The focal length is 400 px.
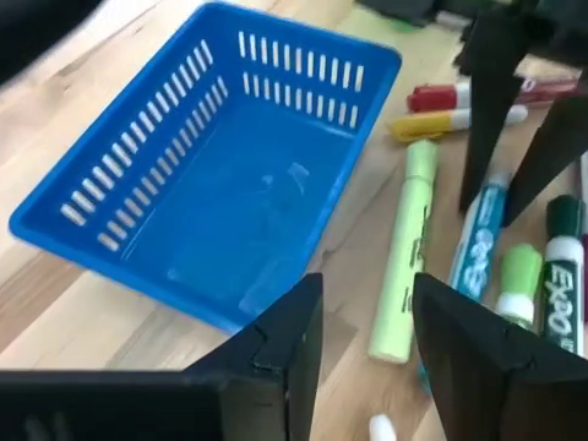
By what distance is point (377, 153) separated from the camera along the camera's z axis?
0.233 metres

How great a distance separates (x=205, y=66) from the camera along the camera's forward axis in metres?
0.226

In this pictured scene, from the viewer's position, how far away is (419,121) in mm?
228

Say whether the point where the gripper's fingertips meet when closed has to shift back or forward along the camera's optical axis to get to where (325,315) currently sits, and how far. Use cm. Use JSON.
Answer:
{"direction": "forward", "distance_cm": 8.4}

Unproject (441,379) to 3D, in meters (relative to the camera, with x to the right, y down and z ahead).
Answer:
(0.032, 0.034, 0.082)

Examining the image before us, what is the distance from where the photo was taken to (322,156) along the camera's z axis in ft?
0.766

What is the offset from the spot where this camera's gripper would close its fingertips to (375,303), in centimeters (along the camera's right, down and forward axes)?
(1.9, 2.0, 8.4)

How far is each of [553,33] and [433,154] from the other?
0.258ft

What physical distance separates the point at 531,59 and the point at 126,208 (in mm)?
274

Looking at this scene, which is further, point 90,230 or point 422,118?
point 422,118

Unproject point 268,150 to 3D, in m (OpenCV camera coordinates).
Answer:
(-0.014, -0.042, 0.239)

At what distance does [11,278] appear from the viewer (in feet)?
0.707

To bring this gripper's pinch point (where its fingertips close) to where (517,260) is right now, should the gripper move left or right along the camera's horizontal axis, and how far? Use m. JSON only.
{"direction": "right", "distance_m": 0.085}

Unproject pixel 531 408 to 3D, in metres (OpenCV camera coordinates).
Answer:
(0.033, 0.026, 0.051)

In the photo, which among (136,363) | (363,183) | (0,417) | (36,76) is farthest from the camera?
(36,76)

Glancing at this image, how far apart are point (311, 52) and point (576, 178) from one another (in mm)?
165

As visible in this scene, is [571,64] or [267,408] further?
[571,64]

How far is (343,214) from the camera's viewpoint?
0.216 meters

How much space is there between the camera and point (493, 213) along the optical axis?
0.600ft

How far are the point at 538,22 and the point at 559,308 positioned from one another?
0.399 feet

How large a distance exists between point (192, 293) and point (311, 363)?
12.9 centimetres

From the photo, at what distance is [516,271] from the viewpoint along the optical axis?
0.176 m

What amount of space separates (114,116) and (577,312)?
0.742ft

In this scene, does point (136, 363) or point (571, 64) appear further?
point (136, 363)

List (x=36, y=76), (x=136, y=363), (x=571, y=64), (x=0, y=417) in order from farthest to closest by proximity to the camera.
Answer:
(x=36, y=76) > (x=136, y=363) > (x=571, y=64) > (x=0, y=417)

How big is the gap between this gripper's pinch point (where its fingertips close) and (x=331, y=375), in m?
0.086

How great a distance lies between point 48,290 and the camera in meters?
0.210
